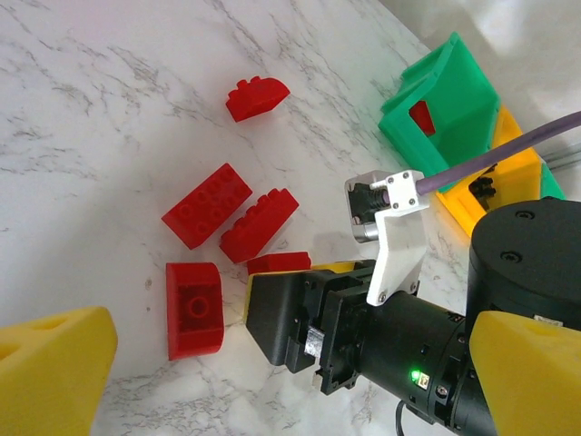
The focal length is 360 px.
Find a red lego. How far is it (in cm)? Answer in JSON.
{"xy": [196, 217], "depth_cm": 24.8}
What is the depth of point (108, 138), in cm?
24.6
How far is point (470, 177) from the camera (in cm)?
42.2
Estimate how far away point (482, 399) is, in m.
0.15
